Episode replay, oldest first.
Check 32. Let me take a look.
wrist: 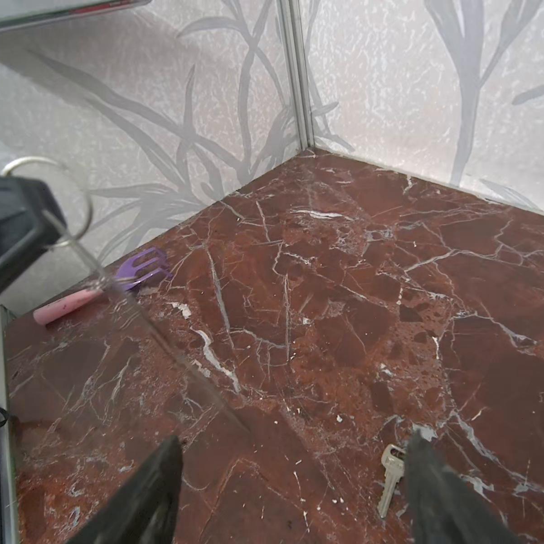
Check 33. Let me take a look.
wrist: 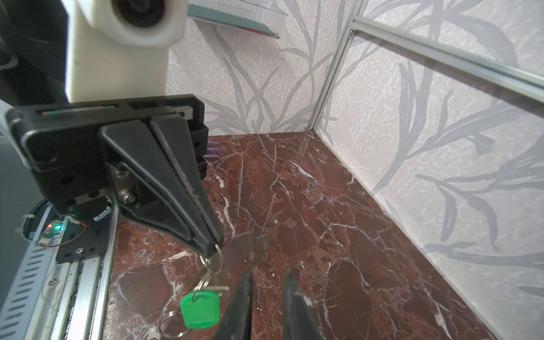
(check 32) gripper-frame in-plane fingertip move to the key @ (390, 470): Right: 9.1 centimeters, then down: 17.7 centimeters
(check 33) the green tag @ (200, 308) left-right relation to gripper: Left
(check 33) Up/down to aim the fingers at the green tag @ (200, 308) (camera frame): Down
